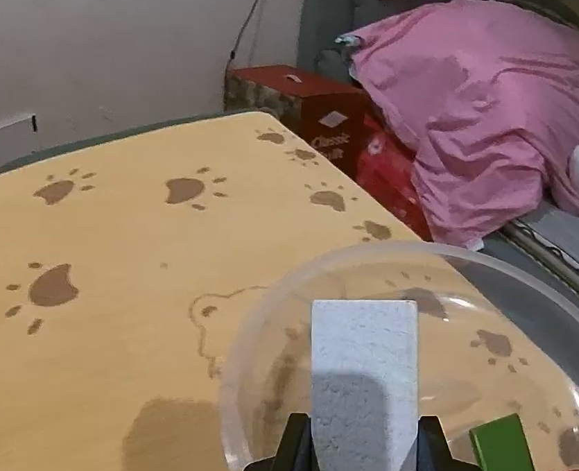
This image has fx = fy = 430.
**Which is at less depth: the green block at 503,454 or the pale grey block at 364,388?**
The pale grey block

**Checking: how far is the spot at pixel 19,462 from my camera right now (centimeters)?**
16.2 centimeters

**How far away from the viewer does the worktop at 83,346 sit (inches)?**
8.9 inches

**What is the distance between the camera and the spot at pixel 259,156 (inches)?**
16.8 inches

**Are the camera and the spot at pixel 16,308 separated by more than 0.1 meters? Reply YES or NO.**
YES

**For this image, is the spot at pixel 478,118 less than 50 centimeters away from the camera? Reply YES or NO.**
NO

